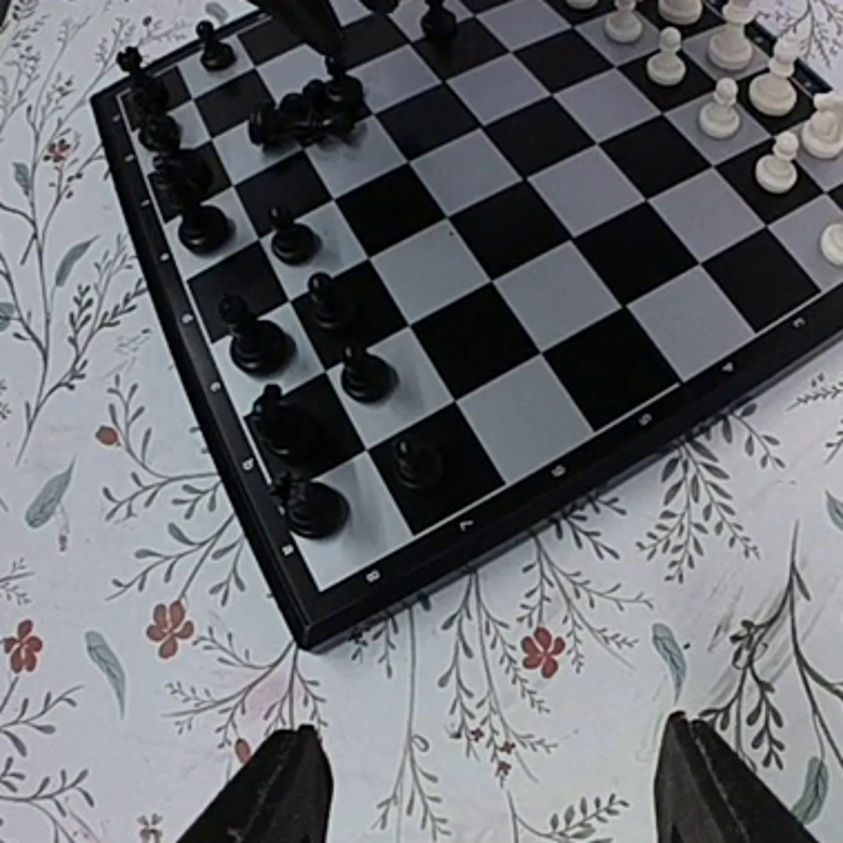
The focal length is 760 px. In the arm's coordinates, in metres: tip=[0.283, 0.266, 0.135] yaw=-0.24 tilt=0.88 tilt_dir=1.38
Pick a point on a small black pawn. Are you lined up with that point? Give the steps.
Small black pawn: at (259, 343)
Where the gripper would land if lowered vertically: (515, 732)
Offset right in the picture ≈ -0.080 m
Offset up in the picture ≈ 0.124 m
Picture right, in the arm's axes = (cos(yaw), sin(yaw)) = (cos(-0.24), sin(-0.24)) = (0.971, -0.238)
Picture up, in the arm's axes = (-sin(yaw), cos(yaw)) = (0.238, 0.971)
Move = offset right × picture right + offset up × picture up = -0.080 × (0.971, -0.238) + 0.124 × (0.238, 0.971) = (-0.048, 0.139) m
New position = tip + move = (0.283, 0.266) + (-0.048, 0.139) = (0.235, 0.405) m
Distance to move = √((-0.048)² + 0.139²) = 0.147 m
Lined up (within 0.02 m)? 0.147 ≥ 0.02, so no
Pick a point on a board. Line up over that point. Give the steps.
Board: at (574, 276)
Where the gripper would land if lowered vertically: (515, 732)
Offset right in the picture ≈ 0.026 m
Offset up in the picture ≈ 0.145 m
Picture right, in the arm's axes = (cos(yaw), sin(yaw)) = (cos(-0.24), sin(-0.24)) = (0.971, -0.238)
Picture up, in the arm's axes = (-sin(yaw), cos(yaw)) = (0.238, 0.971)
Move = offset right × picture right + offset up × picture up = 0.026 × (0.971, -0.238) + 0.145 × (0.238, 0.971) = (0.060, 0.135) m
New position = tip + move = (0.283, 0.266) + (0.060, 0.135) = (0.343, 0.401) m
Distance to move = √(0.060² + 0.135²) = 0.148 m
Already lined up (within 0.02 m)? 0.148 ≥ 0.02, so no
